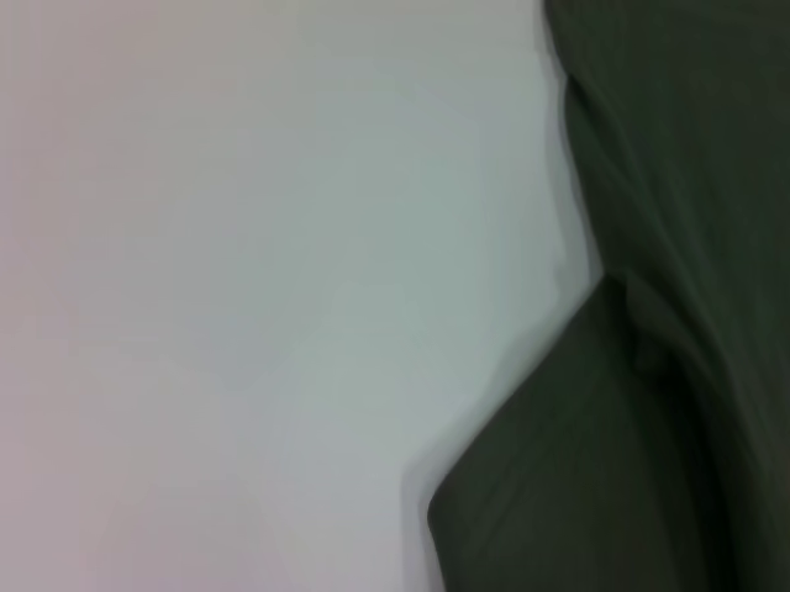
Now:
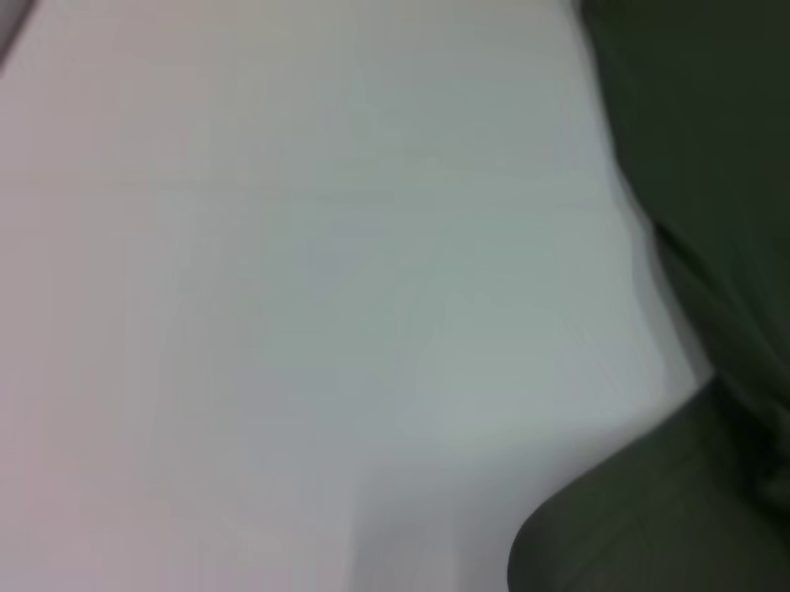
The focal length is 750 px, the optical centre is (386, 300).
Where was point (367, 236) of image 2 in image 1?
[264, 24]
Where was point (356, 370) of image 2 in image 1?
[231, 162]
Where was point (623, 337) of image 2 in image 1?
[519, 181]
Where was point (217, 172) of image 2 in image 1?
out of view
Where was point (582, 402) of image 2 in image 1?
[467, 236]
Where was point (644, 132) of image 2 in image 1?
out of view
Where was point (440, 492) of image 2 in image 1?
[305, 299]
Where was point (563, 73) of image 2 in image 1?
out of view
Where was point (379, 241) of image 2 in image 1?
[277, 32]
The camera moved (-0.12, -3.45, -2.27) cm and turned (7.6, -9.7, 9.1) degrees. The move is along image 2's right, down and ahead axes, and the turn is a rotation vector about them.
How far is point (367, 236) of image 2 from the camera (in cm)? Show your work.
Same point in image 1: (264, 24)
Lens distortion: small
Corrected for the turn = (264, 24) rotated by (-7.6, 9.7, -9.1) degrees = (362, 147)
Shift in y = 147 - 236 = -89 px
Pixels from centre = 147 - 300 = -153 px
Depth = (focal length * move down - pixels from centre * move ahead) / shift = (750 * (-3.45) - (-153) * (-2.27)) / (-89) = (-2587.5 - 347.31) / (-89) = -2934.81 / (-89) = 33.0 cm
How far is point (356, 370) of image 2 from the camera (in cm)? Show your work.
Same point in image 1: (231, 162)
Lens distortion: small
Corrected for the turn = (231, 162) rotated by (-7.6, 9.7, -9.1) degrees = (350, 280)
Shift in y = 280 - 370 = -90 px
Pixels from centre = 280 - 300 = -20 px
Depth = (focal length * move down - pixels from centre * move ahead) / shift = (750 * (-3.45) - (-20) * (-2.27)) / (-90) = (-2587.5 - 45.4) / (-90) = -2632.9 / (-90) = 29.3 cm
